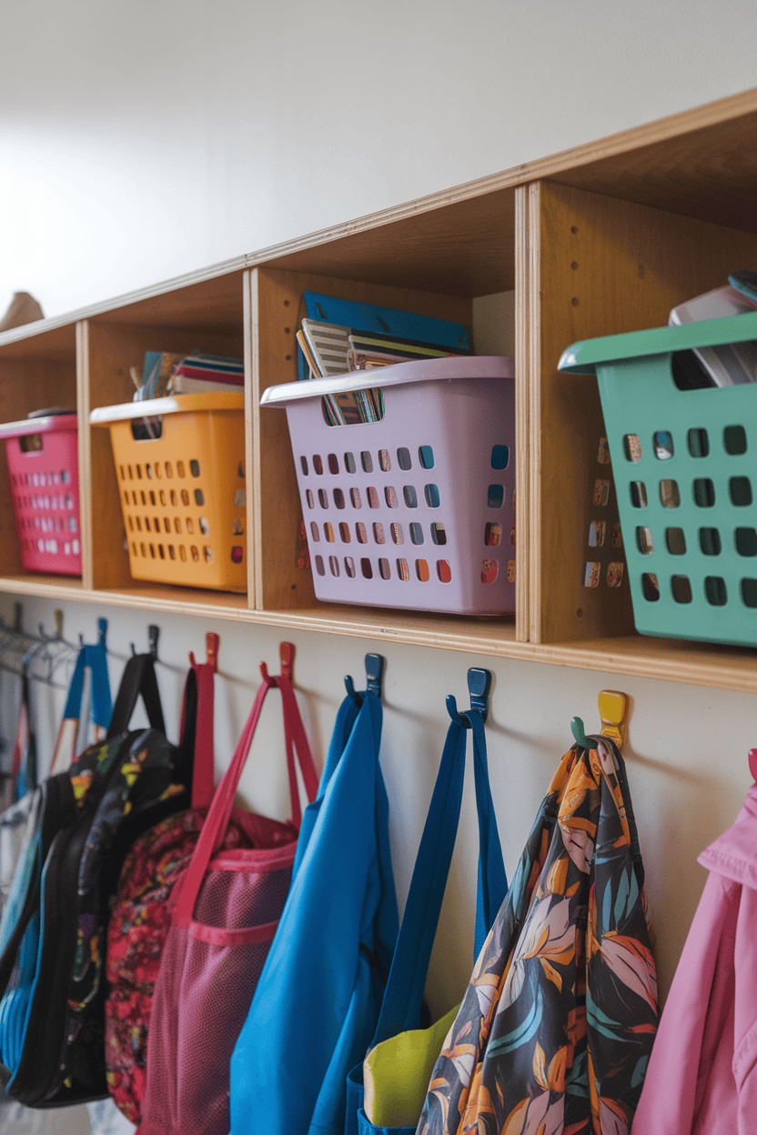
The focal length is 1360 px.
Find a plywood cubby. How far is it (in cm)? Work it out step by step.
Position in the image: (390, 280)
Endpoints: (292, 617), (418, 213)
Apparent span = √((418 - 292)² + (617 - 213)²) = 423 px
Actual span ≈ 34.9 cm
Distance = focal length · actual span / apparent span = 1360 · 34.9 / 423 = 112.2 cm
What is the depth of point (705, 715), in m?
1.014
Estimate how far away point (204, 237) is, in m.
1.529
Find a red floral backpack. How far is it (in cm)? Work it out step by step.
Position in the image: (150, 902)
Endpoints: (119, 1107), (215, 637)
Apparent span = √((215 - 119)² + (1107 - 637)²) = 480 px
Actual span ≈ 46.7 cm
Distance = focal length · actual span / apparent span = 1360 · 46.7 / 480 = 132.3 cm
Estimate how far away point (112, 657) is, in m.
1.683
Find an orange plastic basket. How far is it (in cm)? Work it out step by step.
Position in the image: (183, 487)
Endpoints: (166, 398), (198, 585)
Apparent span = √((198 - 166)² + (585 - 398)²) = 190 px
Actual span ≈ 17.1 cm
Distance = focal length · actual span / apparent span = 1360 · 17.1 / 190 = 122.4 cm
